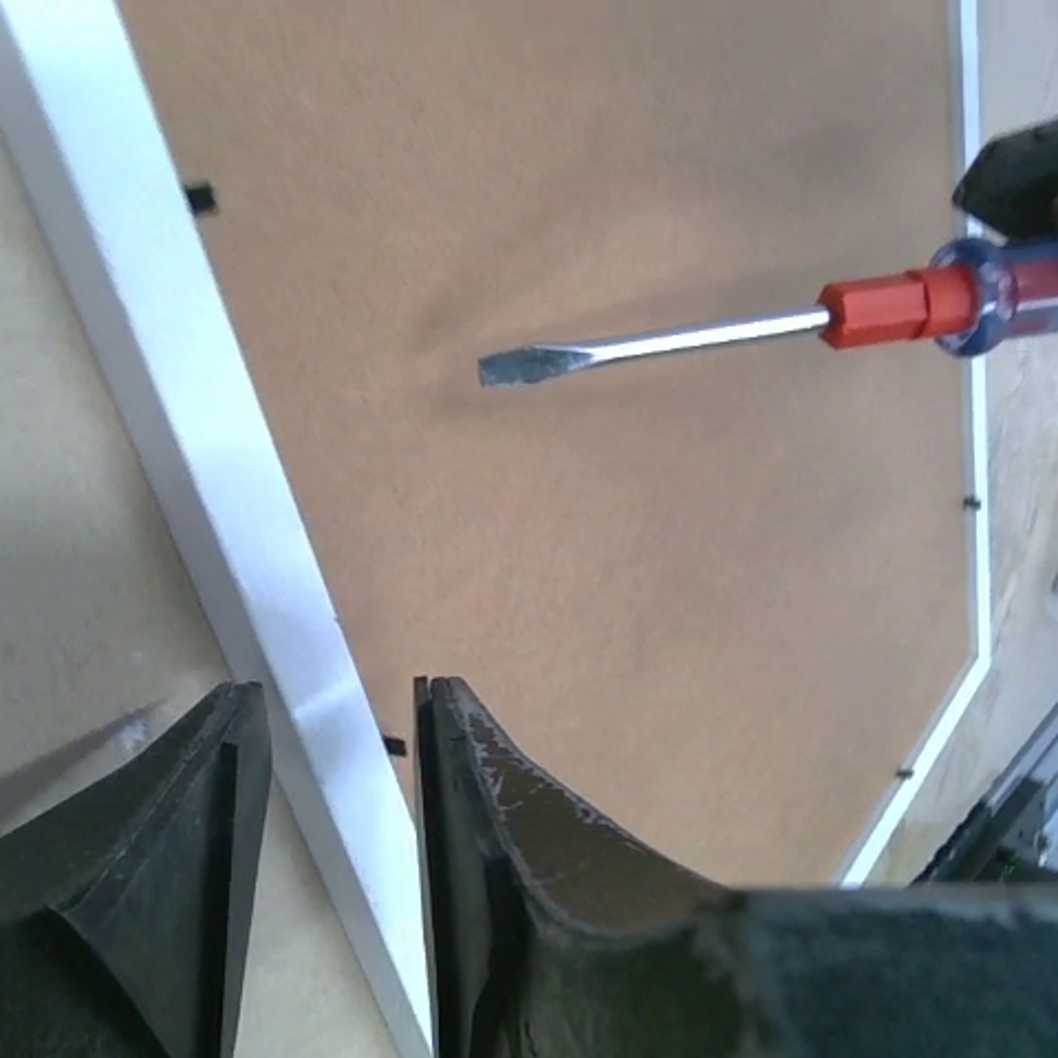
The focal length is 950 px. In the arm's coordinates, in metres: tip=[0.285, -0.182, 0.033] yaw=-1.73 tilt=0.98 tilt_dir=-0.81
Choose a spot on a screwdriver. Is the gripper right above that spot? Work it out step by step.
Screwdriver: at (999, 292)
Spot straight below the gripper: (282, 677)
Error right in the picture ≈ 0.084 m
Error up in the picture ≈ 0.064 m
Picture right, in the arm's axes = (cos(yaw), sin(yaw)) = (cos(-1.73), sin(-1.73)) = (-0.159, -0.987)
Picture up, in the arm's axes = (-sin(yaw), cos(yaw)) = (0.987, -0.159)
Move = error right · picture right + error up · picture up = 0.084 · (-0.159, -0.987) + 0.064 · (0.987, -0.159) = (0.050, -0.093) m
Target = tip + move = (0.285, -0.182) + (0.050, -0.093) = (0.335, -0.275) m
Distance to move = √(0.050² + (-0.093)²) = 0.106 m
Lined up (within 0.02 m)? 0.106 ≥ 0.02, so no
